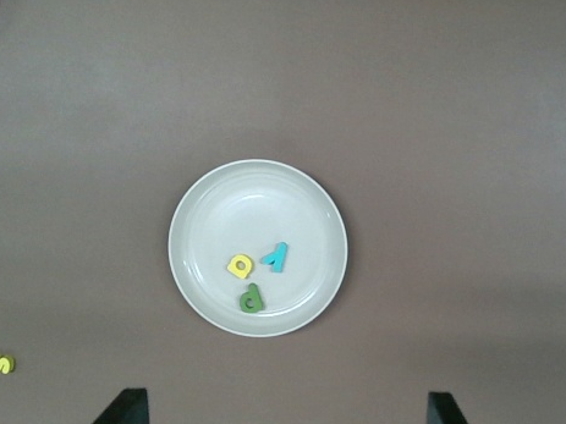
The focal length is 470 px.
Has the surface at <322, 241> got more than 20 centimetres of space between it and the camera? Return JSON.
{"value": true}
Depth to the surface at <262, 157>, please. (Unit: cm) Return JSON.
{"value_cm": 53.9}
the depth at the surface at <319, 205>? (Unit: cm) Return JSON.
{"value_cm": 51.9}
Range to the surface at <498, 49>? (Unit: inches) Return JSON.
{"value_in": 19.6}
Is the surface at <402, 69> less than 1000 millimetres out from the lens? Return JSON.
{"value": true}
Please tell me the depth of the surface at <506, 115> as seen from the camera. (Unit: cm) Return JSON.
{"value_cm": 50.3}
